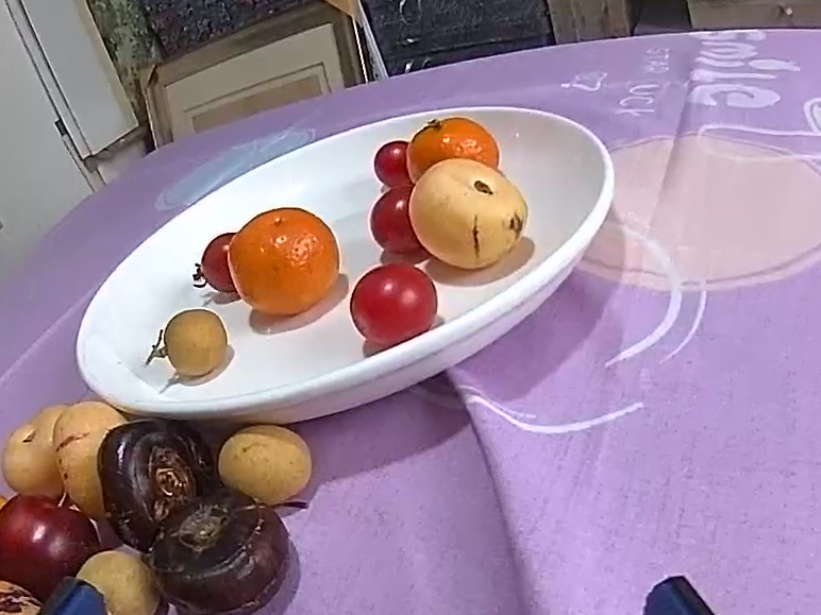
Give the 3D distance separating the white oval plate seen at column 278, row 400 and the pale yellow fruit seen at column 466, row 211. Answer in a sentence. In the real scene, the white oval plate seen at column 278, row 400 and the pale yellow fruit seen at column 466, row 211 are separated by 0.107 m, point to point.
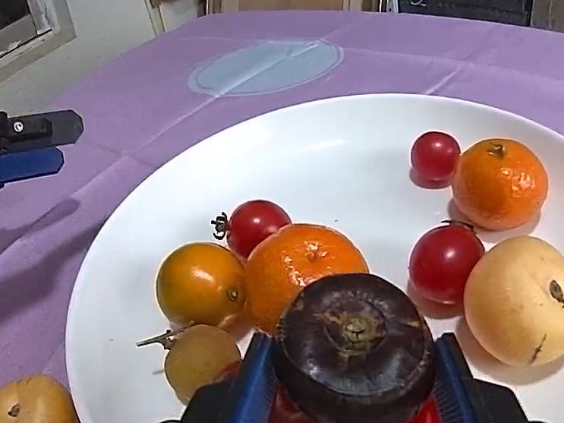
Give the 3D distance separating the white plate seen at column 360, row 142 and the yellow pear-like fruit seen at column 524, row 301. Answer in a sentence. In the real scene, the white plate seen at column 360, row 142 and the yellow pear-like fruit seen at column 524, row 301 are separated by 0.163 m, point to point.
